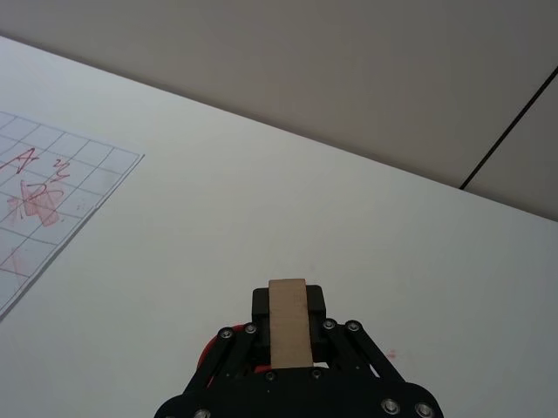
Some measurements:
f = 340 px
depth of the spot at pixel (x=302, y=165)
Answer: I'd estimate 0.369 m.
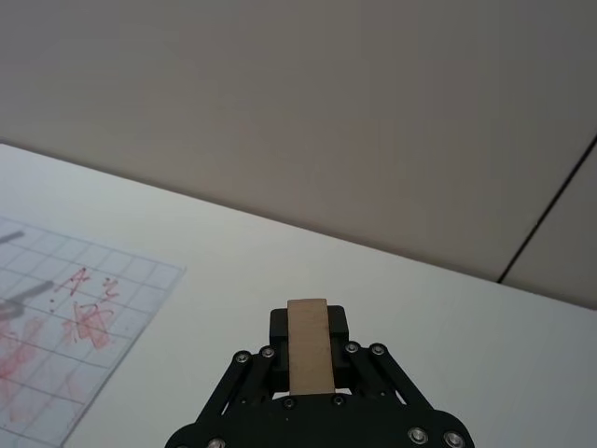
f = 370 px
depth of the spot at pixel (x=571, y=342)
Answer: I'd estimate 0.360 m.
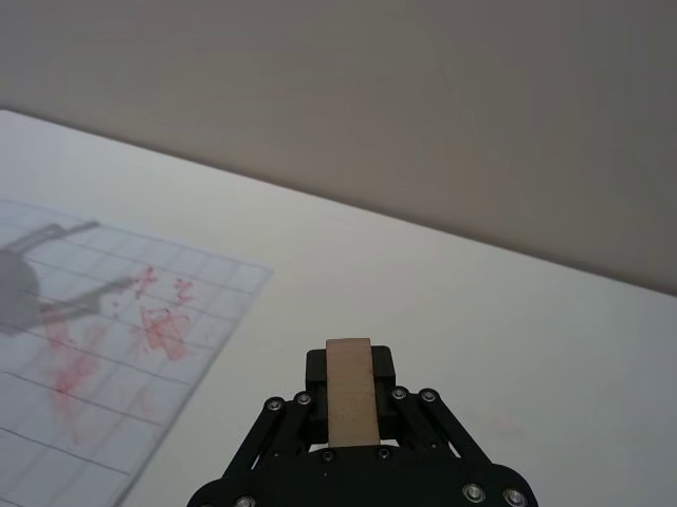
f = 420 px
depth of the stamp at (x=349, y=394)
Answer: I'd estimate 0.147 m.
